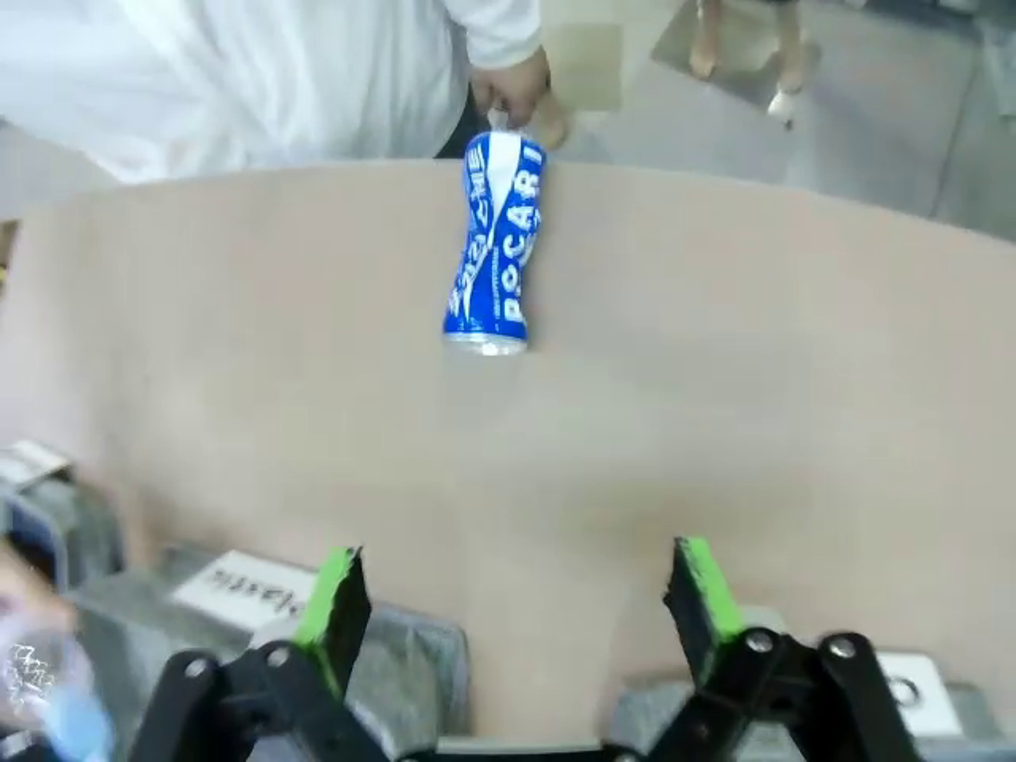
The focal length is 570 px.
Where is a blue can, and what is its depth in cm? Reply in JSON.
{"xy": [496, 242], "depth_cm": 32.3}
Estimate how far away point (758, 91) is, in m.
1.131
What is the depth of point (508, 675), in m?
0.341
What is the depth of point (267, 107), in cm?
40.6
